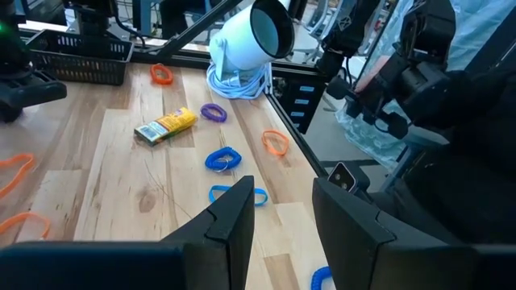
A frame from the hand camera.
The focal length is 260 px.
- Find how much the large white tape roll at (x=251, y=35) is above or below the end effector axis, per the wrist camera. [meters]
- Up by 0.083 meters
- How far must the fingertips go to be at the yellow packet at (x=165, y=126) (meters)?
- 0.333 meters
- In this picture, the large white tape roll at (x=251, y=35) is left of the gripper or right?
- Left
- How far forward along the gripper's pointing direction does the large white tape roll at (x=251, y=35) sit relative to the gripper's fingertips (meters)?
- 0.396 meters
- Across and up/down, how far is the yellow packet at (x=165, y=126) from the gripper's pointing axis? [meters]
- Left by 0.155 meters / down by 0.052 meters
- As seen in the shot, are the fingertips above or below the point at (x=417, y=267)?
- Above
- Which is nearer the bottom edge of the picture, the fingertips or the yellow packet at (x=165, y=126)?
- The fingertips
